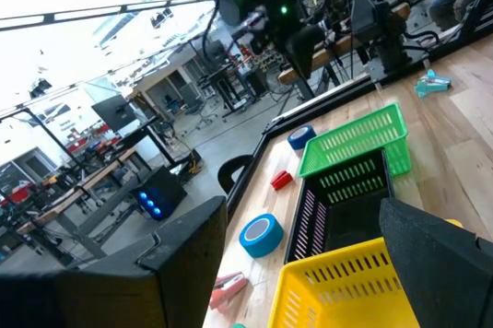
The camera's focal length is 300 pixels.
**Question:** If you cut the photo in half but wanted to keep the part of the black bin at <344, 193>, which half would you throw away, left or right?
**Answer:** left

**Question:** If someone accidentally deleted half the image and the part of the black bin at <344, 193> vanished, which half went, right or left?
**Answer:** right

